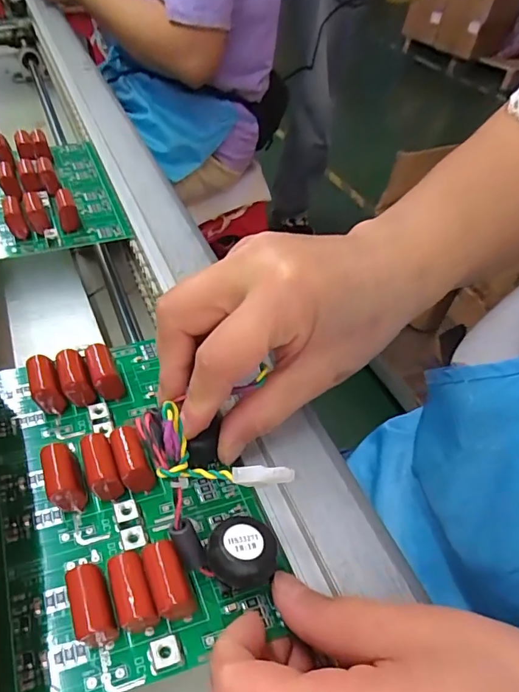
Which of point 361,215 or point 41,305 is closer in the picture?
point 41,305

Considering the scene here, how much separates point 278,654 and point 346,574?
0.04 metres

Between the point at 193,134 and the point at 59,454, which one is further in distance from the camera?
the point at 193,134

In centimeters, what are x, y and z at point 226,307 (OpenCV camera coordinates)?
(-1.7, -1.2, 19.8)

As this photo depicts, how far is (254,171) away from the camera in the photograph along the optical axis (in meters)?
1.13

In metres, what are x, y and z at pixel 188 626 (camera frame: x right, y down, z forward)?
(-0.030, 0.116, 0.170)

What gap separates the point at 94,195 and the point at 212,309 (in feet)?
0.92

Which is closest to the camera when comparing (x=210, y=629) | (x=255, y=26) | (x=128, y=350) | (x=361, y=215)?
(x=210, y=629)

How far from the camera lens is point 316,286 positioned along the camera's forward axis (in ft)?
0.63

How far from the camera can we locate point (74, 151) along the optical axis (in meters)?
0.48

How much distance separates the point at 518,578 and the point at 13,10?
3.484 feet

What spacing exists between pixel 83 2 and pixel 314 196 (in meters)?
1.29

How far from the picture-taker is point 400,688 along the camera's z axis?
120mm

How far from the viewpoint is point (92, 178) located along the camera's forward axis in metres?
0.44

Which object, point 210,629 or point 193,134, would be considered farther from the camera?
point 193,134

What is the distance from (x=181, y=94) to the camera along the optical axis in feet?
3.04

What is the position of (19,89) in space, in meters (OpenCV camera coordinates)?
(-0.511, -0.507, 0.981)

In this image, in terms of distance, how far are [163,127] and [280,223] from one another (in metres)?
1.09

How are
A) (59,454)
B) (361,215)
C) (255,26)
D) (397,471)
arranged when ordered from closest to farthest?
(59,454) → (397,471) → (255,26) → (361,215)

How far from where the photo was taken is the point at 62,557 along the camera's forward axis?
18.1cm

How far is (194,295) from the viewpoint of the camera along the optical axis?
19.7 cm

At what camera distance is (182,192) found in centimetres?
97.1

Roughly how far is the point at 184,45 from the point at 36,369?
71.8 centimetres
